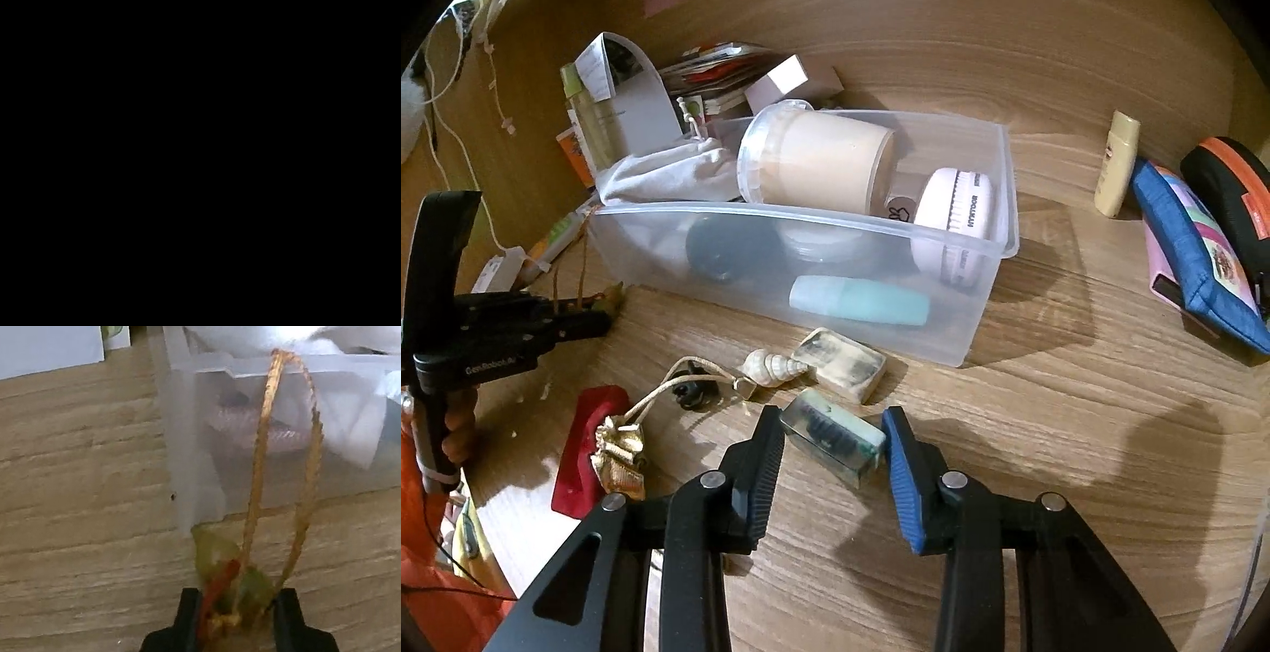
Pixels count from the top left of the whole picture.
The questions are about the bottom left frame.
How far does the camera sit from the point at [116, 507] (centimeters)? 15.6
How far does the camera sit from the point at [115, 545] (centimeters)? 14.4
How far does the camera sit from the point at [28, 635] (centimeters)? 12.0
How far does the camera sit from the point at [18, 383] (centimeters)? 21.7
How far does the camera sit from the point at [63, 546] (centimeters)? 14.4
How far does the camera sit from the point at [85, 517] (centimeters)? 15.3
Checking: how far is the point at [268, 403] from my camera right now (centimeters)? 9.5
